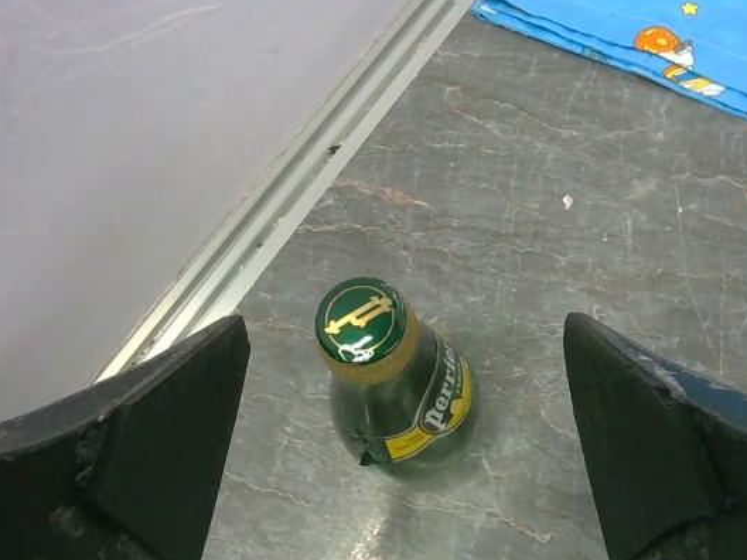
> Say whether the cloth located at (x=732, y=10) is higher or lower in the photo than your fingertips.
Higher.
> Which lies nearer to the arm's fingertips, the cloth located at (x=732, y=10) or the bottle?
The bottle.
